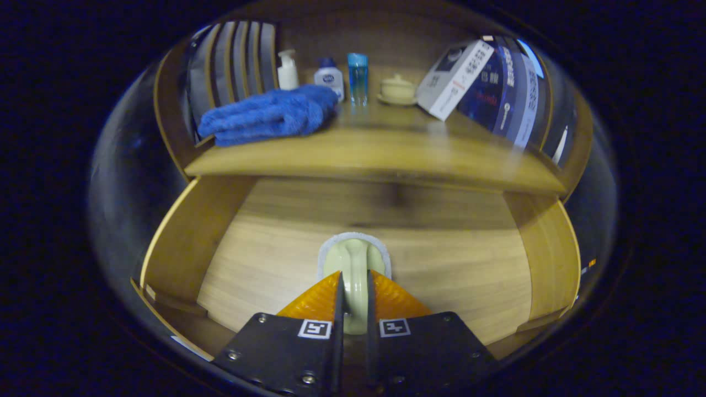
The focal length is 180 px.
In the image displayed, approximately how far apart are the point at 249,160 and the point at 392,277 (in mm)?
211

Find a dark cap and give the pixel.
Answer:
(326, 63)

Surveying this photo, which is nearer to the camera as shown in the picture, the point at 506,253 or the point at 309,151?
the point at 309,151

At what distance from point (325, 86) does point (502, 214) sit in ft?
1.243

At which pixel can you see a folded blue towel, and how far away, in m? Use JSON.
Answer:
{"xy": [270, 116], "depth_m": 0.153}

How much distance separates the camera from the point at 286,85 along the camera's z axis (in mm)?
285

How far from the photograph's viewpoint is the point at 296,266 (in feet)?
0.646

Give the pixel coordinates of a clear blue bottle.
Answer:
[357, 77]

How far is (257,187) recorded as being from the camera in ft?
0.979

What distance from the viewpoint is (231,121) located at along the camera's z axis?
0.150 meters

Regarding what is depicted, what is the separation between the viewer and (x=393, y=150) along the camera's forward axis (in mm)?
162

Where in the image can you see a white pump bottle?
[287,70]

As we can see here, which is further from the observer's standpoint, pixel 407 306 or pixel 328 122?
pixel 328 122

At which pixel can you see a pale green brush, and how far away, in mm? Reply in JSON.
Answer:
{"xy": [354, 264], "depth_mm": 137}

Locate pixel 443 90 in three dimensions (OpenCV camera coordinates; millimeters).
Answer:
(140, -214, 208)

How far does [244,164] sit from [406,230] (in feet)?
0.699

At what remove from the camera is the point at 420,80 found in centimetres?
31.8

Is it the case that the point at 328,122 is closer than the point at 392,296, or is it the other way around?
the point at 392,296

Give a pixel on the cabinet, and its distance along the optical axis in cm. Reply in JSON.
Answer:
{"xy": [353, 160], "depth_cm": 14.8}

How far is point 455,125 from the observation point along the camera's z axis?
0.237m

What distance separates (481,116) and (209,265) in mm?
560

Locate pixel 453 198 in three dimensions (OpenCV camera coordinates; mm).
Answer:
(161, -15, 273)

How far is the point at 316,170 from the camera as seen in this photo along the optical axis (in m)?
0.145
